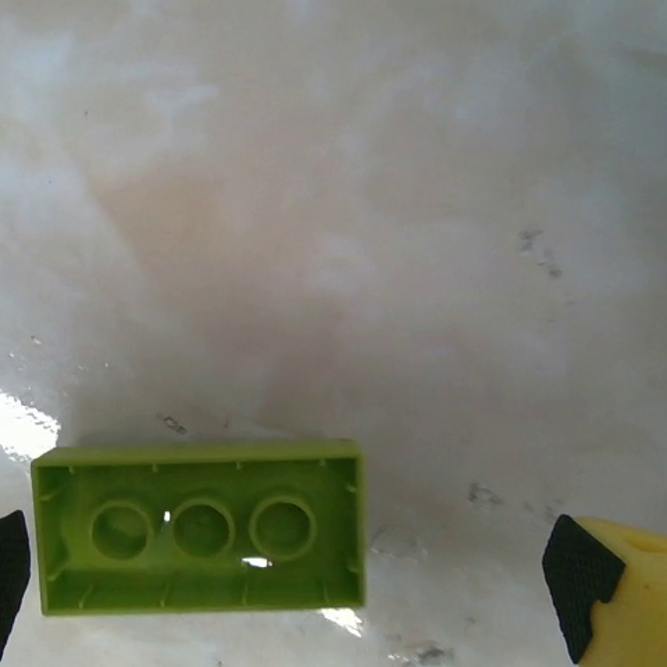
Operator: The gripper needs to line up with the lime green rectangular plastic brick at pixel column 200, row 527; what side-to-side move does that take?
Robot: About 1.7 cm to the left.
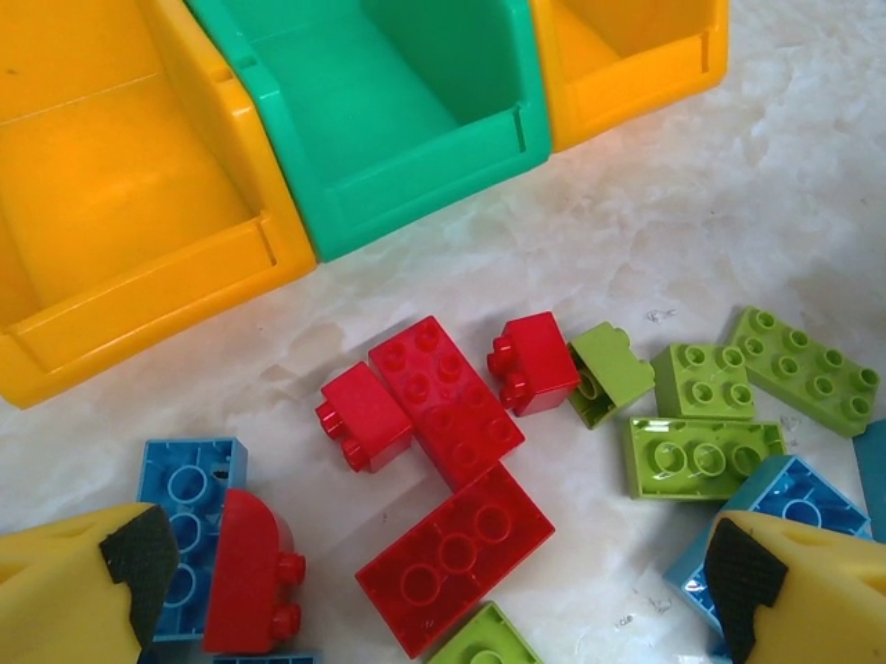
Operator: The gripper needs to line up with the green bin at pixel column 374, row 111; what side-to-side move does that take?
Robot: About 3.5 cm to the left.
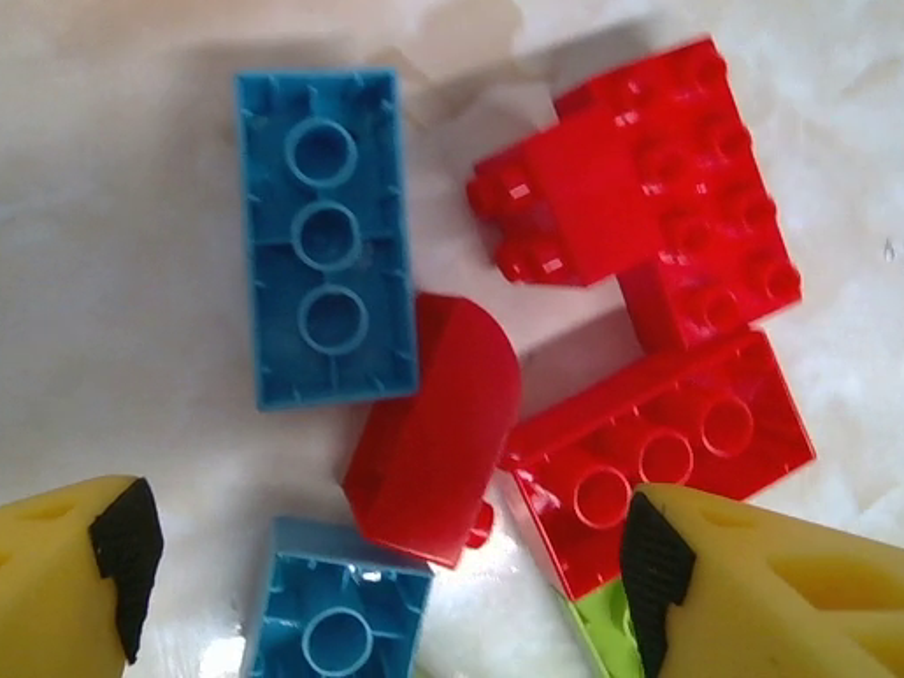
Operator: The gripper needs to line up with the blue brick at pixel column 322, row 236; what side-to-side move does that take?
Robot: About 1.3 cm to the left.
